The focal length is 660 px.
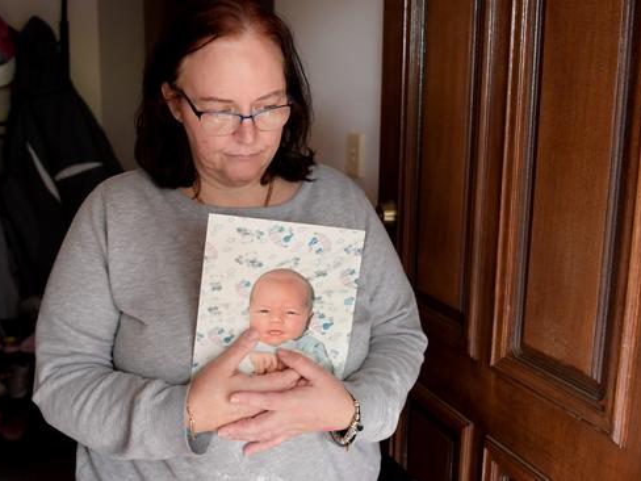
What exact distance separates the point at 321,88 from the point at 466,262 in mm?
728

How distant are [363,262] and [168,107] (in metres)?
0.36

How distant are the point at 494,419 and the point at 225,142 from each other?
63 centimetres

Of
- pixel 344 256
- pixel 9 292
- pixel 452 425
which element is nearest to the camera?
pixel 344 256

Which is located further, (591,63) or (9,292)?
(9,292)

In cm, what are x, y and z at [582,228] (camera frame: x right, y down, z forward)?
(34, -2, 87)

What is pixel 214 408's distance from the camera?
0.77 metres

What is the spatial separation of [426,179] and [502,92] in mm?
266

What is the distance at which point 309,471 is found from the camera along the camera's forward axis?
89 centimetres

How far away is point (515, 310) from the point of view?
3.35 feet

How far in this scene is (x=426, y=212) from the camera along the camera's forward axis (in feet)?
4.07

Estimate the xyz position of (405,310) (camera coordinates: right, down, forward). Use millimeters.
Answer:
(128, 107, 1008)

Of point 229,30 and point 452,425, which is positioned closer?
point 229,30

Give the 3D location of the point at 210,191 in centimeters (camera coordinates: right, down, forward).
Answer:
(-16, -7, 95)

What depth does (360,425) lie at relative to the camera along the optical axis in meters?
0.84

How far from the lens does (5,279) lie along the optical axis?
235cm

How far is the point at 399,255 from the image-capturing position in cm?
134

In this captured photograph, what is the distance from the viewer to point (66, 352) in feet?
2.76

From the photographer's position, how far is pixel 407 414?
53.9 inches

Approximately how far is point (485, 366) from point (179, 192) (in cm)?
57

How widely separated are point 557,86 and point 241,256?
0.49m

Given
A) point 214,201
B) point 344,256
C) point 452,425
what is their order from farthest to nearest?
1. point 452,425
2. point 214,201
3. point 344,256

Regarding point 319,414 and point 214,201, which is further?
point 214,201
